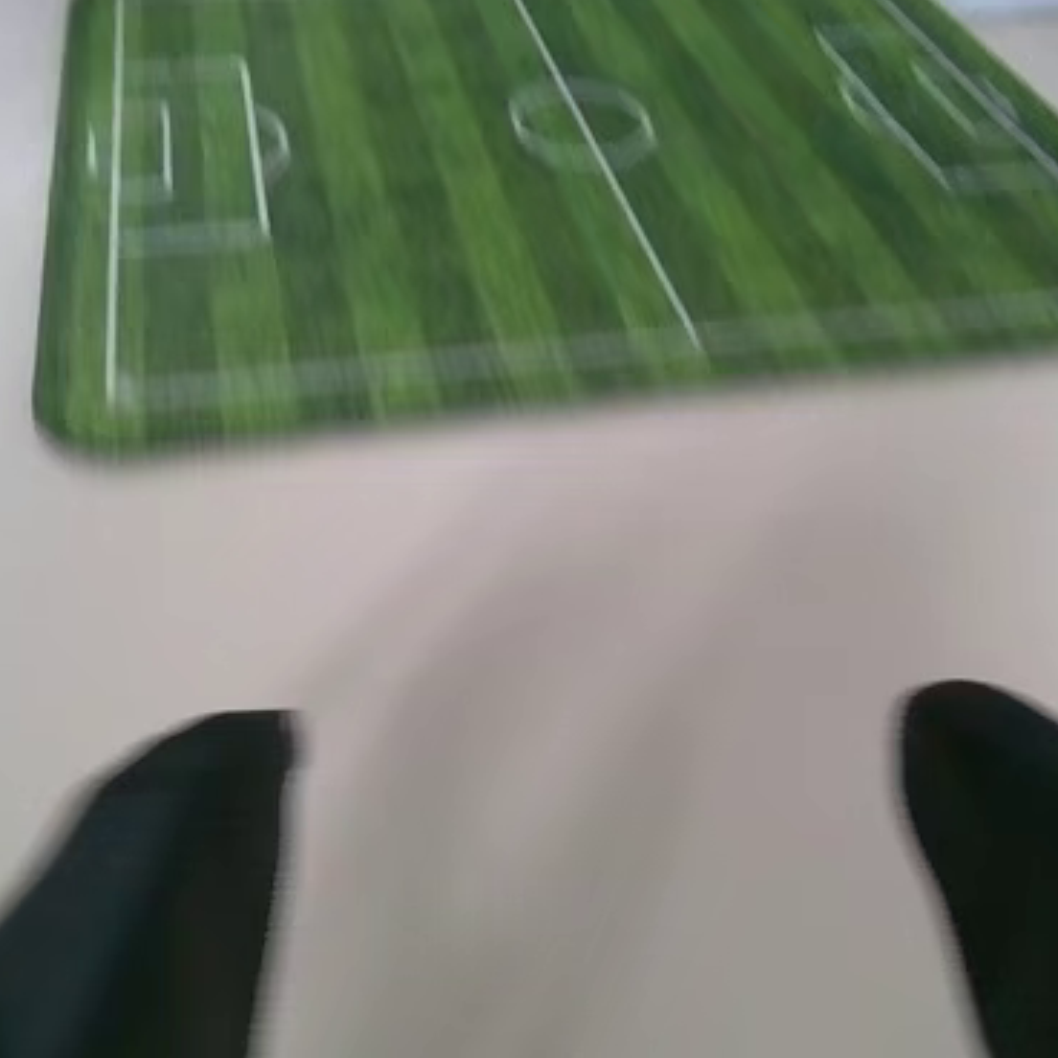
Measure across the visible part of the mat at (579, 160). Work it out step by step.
Actual span ≈ 24.6 cm
Opposite edges: (48, 224), (1044, 106)
Span in the image = √((1044 - 48)² + (224 - 106)²) = 1003 px
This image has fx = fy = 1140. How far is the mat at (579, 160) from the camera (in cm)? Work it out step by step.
Distance from the camera = focal length · actual span / span in the image = 1140 · 24.6 / 1003 = 28.0 cm
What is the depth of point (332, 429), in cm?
20.3
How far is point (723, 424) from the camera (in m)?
0.208
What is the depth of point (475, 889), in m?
0.142
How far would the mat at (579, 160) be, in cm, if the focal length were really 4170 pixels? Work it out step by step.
Distance from the camera = focal length · actual span / span in the image = 4170 · 24.6 / 1003 = 102.3 cm
